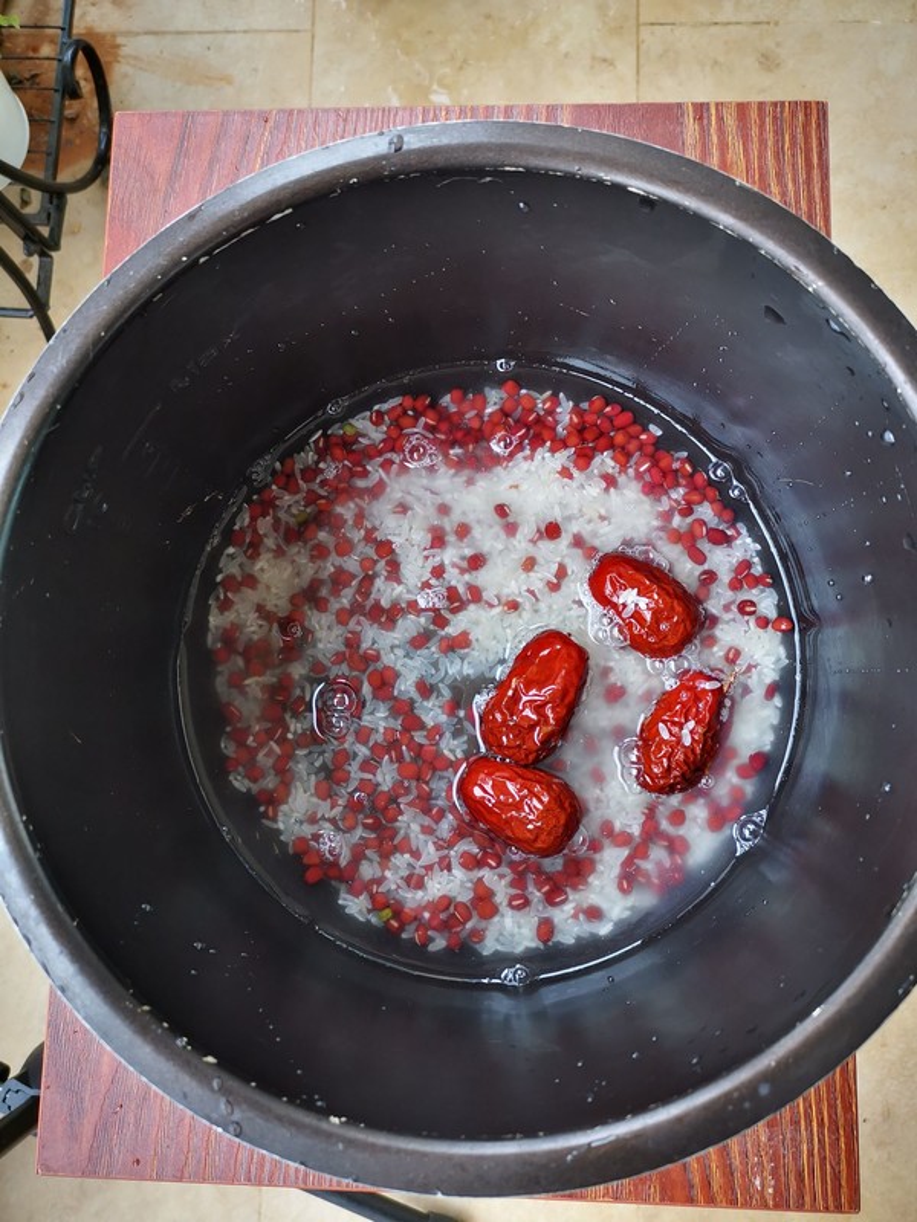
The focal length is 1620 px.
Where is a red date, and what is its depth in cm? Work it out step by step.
Pixel: (535, 698)
Endpoints: (505, 756), (569, 637)
Apparent size = √((569 - 505)² + (756 - 637)²) = 135 px
Physical size ≈ 4.1 cm
Distance = focal length · physical size / apparent size = 1620 · 4.1 / 135 = 49.2 cm
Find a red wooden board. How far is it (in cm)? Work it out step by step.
Pixel: (107, 1088)
Endpoints: (329, 1179), (459, 110)
Apparent size = √((459 - 329)² + (1179 - 110)²) = 1077 px
Physical size ≈ 29.9 cm
Distance = focal length · physical size / apparent size = 1620 · 29.9 / 1077 = 45.0 cm
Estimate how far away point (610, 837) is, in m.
0.507
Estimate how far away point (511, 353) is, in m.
0.517
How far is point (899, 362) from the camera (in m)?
0.391
